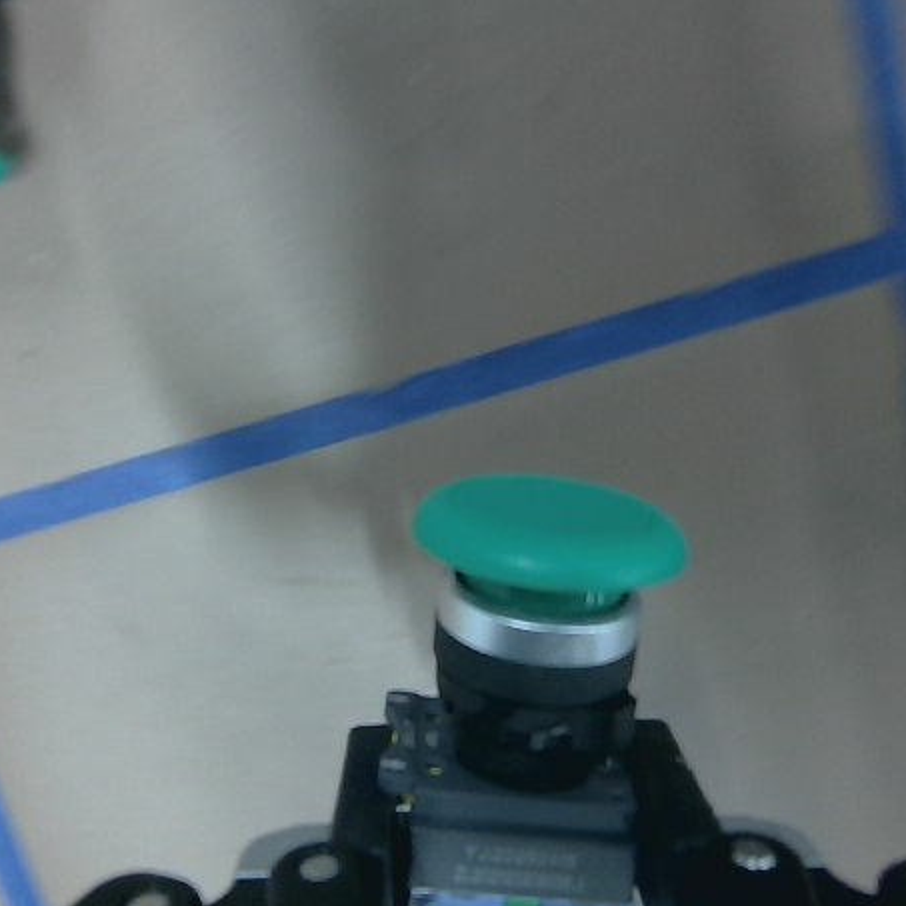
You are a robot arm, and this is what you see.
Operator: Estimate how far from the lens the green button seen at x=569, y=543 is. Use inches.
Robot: 4.6in
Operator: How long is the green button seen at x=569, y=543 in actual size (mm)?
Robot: 36mm
